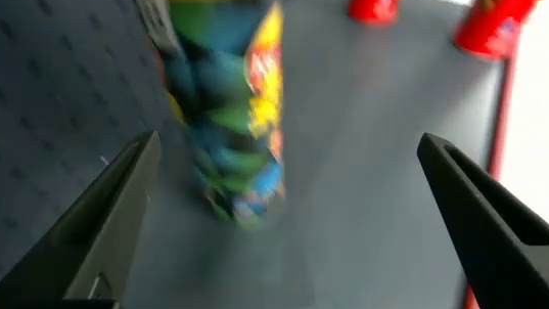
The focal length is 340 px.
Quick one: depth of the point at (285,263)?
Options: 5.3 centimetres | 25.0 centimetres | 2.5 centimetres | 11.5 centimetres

25.0 centimetres

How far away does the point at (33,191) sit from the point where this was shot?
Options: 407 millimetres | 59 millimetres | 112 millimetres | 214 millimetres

214 millimetres

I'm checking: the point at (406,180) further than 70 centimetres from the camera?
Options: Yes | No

No

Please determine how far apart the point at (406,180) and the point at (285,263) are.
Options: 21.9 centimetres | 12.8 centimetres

12.8 centimetres

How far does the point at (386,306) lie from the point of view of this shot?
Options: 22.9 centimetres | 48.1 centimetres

22.9 centimetres

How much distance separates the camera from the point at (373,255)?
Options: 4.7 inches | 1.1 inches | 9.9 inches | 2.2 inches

9.9 inches

